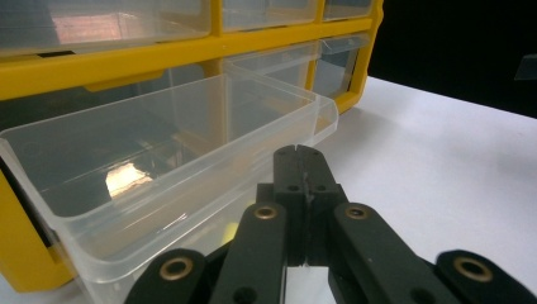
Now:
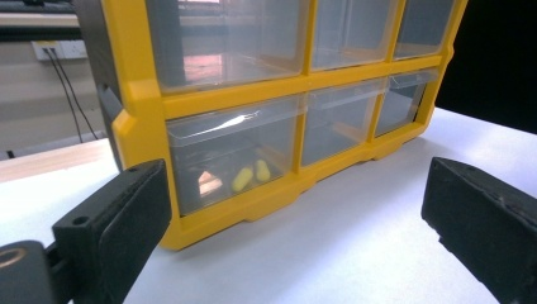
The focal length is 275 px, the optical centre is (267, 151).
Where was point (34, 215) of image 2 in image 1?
out of view
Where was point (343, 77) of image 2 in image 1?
[267, 40]
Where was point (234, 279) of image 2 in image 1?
out of view
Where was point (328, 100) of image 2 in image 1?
[251, 68]
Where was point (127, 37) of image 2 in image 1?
out of view
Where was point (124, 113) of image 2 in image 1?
out of view
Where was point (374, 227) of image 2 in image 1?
hidden
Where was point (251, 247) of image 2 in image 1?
hidden
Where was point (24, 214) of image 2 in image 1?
out of view
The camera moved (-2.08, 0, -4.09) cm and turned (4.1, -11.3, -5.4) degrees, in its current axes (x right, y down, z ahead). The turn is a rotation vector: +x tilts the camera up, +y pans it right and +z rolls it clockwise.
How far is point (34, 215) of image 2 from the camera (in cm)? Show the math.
Match in image 1: out of view, so can't triangulate
Depth by eye ≈ 23.2 cm
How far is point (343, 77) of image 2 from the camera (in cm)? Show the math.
Match in image 1: (267, 40)
Lens distortion: small
Corrected for the turn = (267, 40) rotated by (-4.1, 11.3, 5.4) degrees = (331, 63)
Disparity in y = 63 - 77 = -14 px
Pixels from centre = 63 - 151 = -88 px
Depth = (focal length × move down - pixels from centre × move ahead) / disparity = (275 × 0 - (-88) × (-4.09)) / (-14) = (0 - 359.92) / (-14) = -359.92 / (-14) = 25.7 cm
